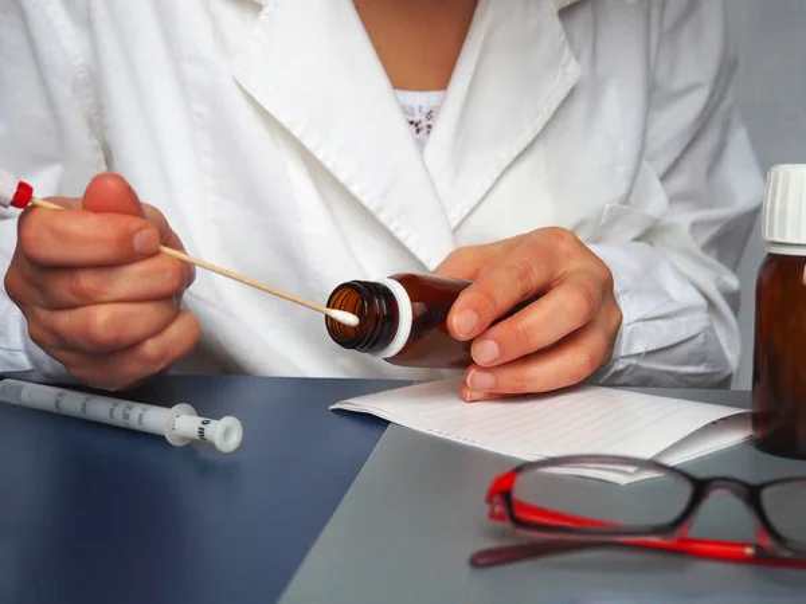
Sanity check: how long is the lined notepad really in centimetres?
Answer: 15.2
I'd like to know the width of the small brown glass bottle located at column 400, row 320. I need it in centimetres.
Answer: 3.3
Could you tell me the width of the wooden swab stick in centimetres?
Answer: 0.2
